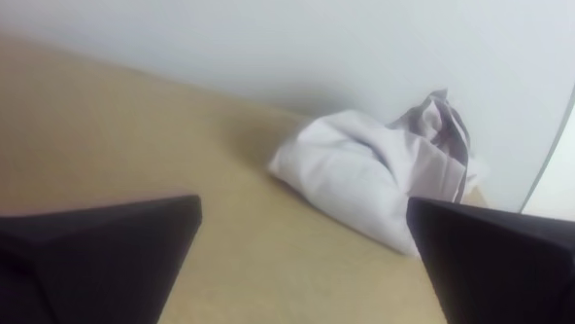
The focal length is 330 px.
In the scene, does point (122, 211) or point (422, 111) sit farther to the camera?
point (422, 111)

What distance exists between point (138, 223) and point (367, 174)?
0.26 m

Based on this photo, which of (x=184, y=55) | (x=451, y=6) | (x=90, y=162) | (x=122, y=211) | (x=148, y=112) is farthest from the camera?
(x=184, y=55)

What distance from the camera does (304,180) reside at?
1.052 ft

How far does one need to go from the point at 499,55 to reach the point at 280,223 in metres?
0.56

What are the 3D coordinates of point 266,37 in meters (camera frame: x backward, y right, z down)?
(-0.623, -0.043, -0.243)

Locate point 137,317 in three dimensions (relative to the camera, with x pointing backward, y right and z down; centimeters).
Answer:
(-6.9, -3.6, 3.8)

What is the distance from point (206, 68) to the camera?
67.6 centimetres

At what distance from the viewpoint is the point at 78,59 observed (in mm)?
562

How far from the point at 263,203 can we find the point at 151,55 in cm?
53.1

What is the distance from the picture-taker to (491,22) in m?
0.52

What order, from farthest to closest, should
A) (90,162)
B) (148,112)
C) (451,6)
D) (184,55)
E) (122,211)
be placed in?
(184,55)
(451,6)
(148,112)
(90,162)
(122,211)

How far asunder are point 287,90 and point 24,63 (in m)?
0.55

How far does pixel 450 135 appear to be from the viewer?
0.34 meters

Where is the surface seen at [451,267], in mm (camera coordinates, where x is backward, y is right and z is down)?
(-79, 43, 29)

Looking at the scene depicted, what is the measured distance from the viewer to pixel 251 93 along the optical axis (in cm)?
68.4

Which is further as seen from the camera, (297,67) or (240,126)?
(297,67)

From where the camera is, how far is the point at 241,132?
0.46m

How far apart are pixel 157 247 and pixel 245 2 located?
61.6 centimetres

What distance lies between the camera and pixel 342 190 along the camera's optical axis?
0.31m

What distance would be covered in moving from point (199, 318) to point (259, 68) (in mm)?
540

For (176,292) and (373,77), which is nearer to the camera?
(176,292)

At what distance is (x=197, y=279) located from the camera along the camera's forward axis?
232 millimetres
